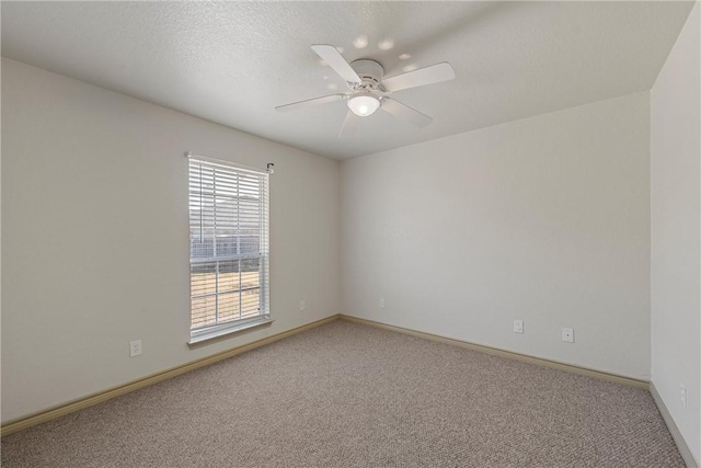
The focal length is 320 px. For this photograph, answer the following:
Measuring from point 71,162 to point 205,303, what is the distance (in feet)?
5.25

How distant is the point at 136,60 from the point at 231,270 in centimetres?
204

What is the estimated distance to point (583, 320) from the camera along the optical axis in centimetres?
285

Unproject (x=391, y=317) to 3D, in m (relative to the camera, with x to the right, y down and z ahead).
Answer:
(0.54, 1.09, 4.20)

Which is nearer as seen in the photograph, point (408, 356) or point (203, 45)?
point (203, 45)

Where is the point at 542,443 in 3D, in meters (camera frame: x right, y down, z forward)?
(1.15, 1.25, 1.92)

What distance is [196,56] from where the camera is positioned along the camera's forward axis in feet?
6.66

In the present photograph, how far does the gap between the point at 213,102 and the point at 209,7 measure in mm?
1223

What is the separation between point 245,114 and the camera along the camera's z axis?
3.00 metres

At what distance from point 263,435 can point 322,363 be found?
3.82 ft

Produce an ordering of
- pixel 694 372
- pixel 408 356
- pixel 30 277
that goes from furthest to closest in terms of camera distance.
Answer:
pixel 408 356 > pixel 30 277 > pixel 694 372

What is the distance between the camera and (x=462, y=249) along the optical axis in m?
3.58

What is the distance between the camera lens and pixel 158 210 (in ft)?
9.23

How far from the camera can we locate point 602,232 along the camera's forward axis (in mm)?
2746

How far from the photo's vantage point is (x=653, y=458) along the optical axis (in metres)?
1.78

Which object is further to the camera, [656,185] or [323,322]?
[323,322]

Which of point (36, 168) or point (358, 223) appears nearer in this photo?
point (36, 168)

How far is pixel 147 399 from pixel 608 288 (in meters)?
3.86

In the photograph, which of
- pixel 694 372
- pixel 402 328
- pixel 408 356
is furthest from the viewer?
pixel 402 328

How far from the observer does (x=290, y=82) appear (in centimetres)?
237

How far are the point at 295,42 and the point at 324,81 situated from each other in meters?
0.49

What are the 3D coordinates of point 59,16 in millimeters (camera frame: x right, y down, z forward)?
(-1523, -1135, 1676)

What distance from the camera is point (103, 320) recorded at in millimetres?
2479
